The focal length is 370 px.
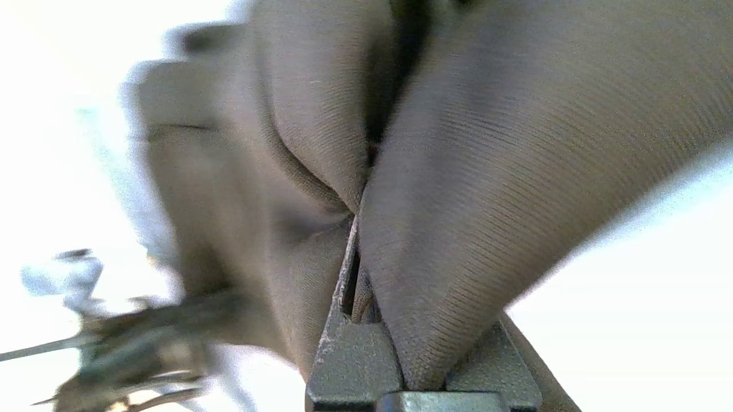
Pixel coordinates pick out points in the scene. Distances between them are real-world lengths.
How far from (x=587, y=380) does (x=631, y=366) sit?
3.5 cm

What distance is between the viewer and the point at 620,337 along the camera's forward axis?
0.29 meters

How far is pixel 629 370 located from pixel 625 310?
0.05 m

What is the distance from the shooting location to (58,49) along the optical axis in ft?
1.38

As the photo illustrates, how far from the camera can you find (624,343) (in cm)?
28.8

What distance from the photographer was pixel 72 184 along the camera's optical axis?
43.5 cm

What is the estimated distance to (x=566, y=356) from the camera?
0.978 ft

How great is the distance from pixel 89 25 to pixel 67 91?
8.3cm

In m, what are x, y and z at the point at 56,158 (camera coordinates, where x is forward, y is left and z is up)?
(0.434, 0.369, 0.061)

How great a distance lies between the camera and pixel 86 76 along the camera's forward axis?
1.373ft

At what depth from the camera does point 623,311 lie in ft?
0.94

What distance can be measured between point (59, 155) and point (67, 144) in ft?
0.05

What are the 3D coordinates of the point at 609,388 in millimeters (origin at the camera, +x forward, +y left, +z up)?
(293, -195, -144)

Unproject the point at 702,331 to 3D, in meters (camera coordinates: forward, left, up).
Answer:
(0.273, -0.253, -0.091)

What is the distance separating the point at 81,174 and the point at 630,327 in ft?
1.91

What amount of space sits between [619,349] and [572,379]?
44mm

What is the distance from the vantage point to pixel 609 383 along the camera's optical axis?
0.29m

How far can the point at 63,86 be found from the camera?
0.43m
